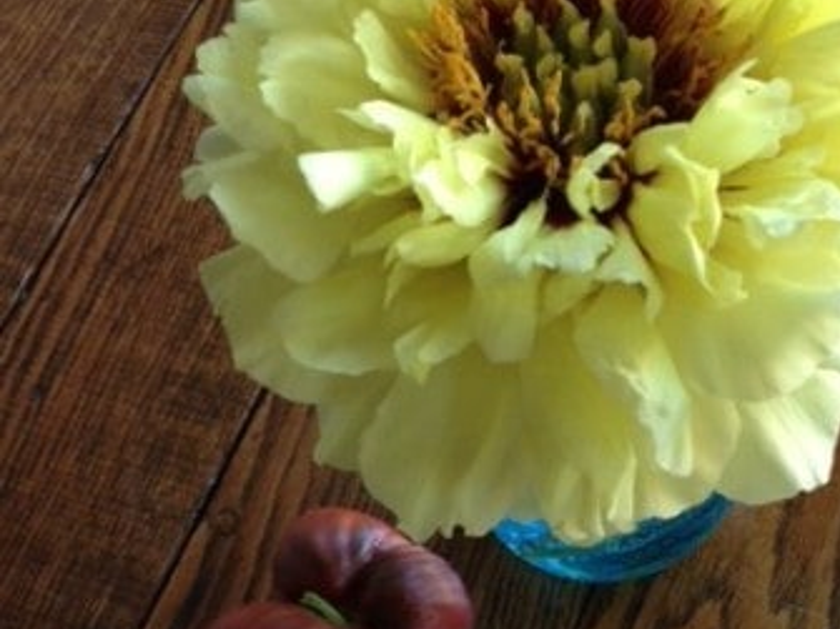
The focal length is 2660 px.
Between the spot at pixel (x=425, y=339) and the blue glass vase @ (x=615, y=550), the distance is 20cm.
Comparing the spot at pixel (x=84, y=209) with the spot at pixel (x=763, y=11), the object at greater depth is the spot at pixel (x=84, y=209).
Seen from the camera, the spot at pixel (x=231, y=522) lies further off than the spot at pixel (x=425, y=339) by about 24cm.
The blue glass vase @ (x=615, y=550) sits 76cm from the camera.
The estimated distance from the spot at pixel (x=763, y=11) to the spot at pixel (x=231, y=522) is 29cm.
